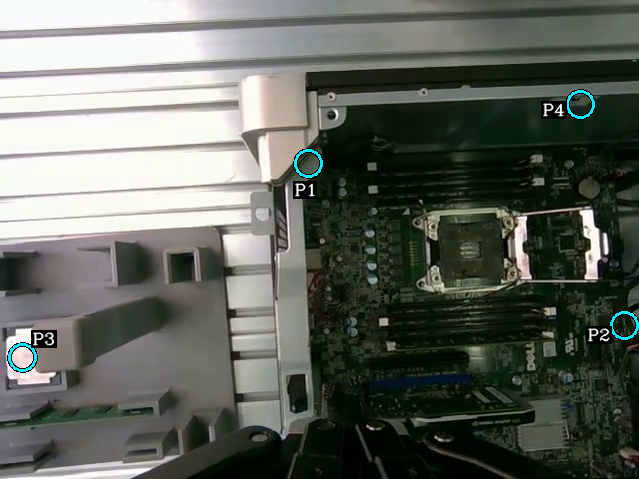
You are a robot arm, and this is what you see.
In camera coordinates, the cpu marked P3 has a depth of 34.6 cm.
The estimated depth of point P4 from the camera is 24.2 cm.
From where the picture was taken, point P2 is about 36.0 cm away.
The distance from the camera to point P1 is 22.2 cm.
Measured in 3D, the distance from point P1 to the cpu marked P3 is 32.0 cm.
